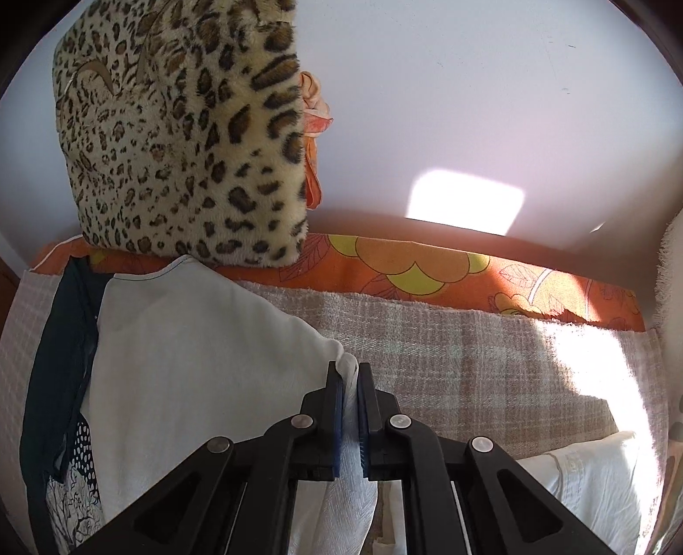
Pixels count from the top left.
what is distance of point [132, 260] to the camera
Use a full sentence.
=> Seen from the camera, point [132, 260] lies at a depth of 0.239 m.
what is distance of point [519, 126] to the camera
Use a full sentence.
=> Seen from the camera, point [519, 126] lies at a depth of 0.184 m.
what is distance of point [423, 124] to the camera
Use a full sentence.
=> Seen from the camera, point [423, 124] lies at a depth of 0.215 m.
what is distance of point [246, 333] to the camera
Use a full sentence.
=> Seen from the camera, point [246, 333] lies at a depth of 0.185 m.
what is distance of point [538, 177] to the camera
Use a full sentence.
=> Seen from the camera, point [538, 177] lies at a depth of 0.222 m.
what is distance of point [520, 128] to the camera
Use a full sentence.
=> Seen from the camera, point [520, 128] lies at a depth of 0.186 m.
